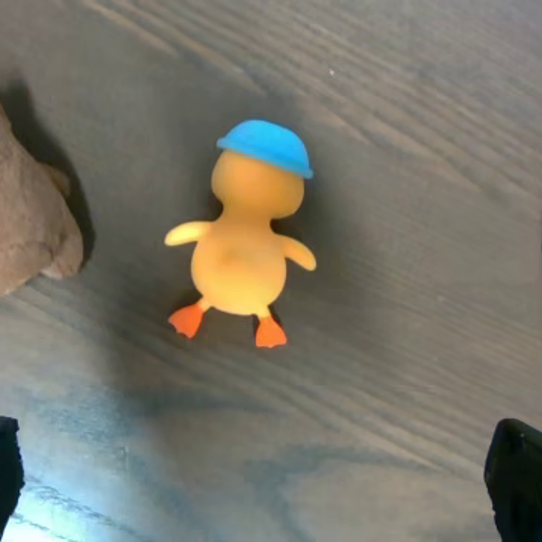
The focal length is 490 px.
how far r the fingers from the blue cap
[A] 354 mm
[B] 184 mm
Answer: [B] 184 mm
